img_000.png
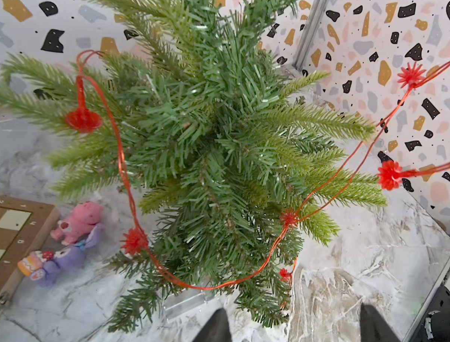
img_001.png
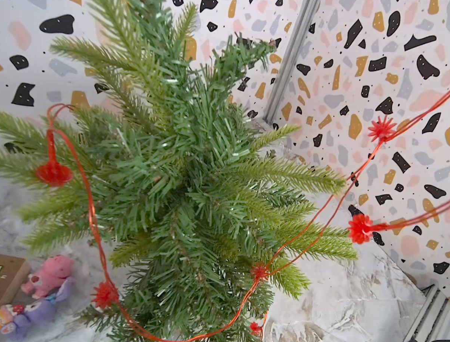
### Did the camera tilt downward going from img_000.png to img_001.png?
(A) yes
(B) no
B

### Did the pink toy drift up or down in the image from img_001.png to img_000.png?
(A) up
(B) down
A

